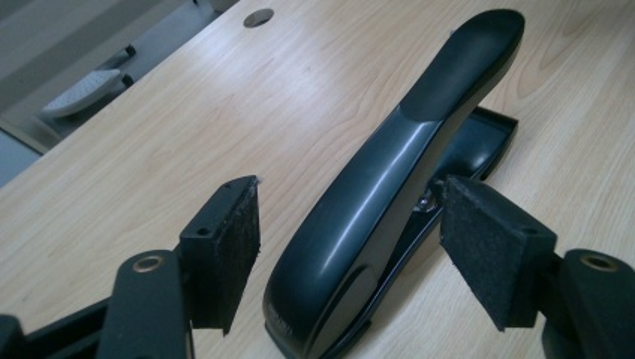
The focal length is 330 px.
- Next: the stapler at pixel (390, 186) or point (524, 44), which is closer to the camera?
- the stapler at pixel (390, 186)
- Tell me the distance from the viewpoint to point (584, 168).
- about 224 millimeters
- How much is the distance from the stapler at pixel (390, 186) to point (524, 44)?
- about 251 millimeters
- I want to know how far point (506, 220) is from the camera.
- about 74 millimeters
